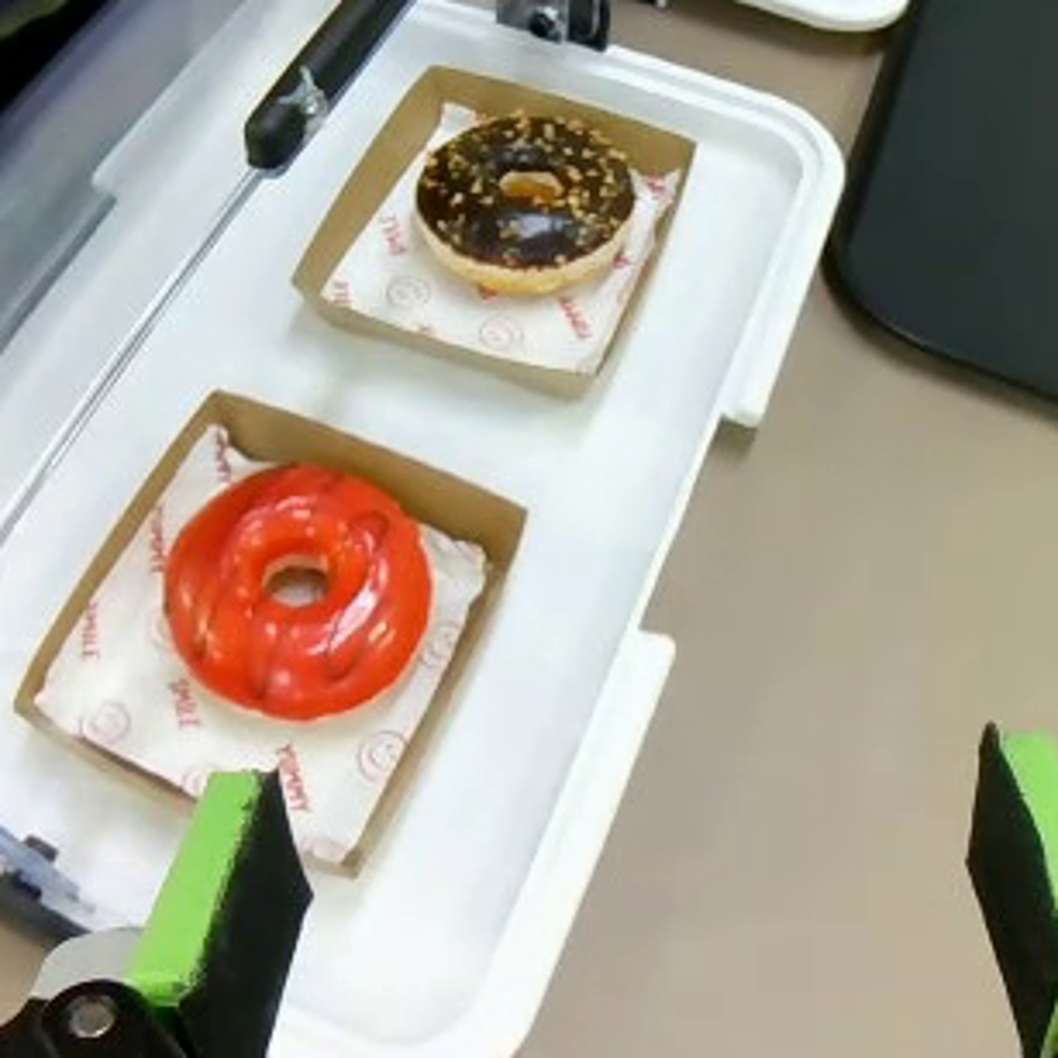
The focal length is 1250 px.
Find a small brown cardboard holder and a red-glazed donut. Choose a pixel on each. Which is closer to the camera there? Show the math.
Small brown cardboard holder: at (267, 435), depth ≈ 45.5 cm
Red-glazed donut: at (280, 659), depth ≈ 39.5 cm
Comparison: 39.5 < 45.5
Closer: red-glazed donut
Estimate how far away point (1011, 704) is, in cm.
44.1
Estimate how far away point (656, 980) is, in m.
0.381
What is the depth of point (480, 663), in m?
0.433
